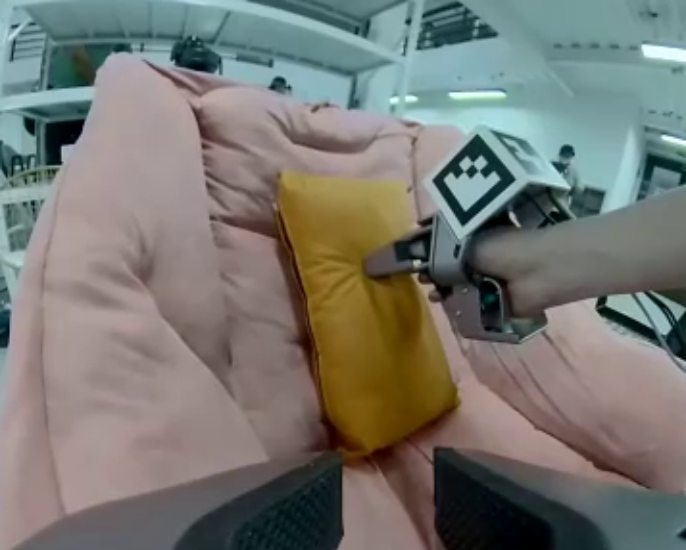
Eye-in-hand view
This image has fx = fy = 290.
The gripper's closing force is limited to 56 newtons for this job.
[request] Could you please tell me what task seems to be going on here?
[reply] Handling a pillow on a padded seat
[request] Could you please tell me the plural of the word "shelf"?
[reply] Shelves
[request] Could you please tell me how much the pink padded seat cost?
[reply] I can't tell its price from a photo.
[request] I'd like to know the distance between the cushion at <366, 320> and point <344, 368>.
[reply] ~6 cm
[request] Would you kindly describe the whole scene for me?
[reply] A hand-held gripper with a black-and-white marker on it is pressed against a yellow pillow resting on a pink padded seat. Dark gripper jaws show along the bottom edge of the view. Behind the seat there are white shelves, bright ceiling lights and a person in the background.
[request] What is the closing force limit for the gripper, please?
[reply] 56 newtons
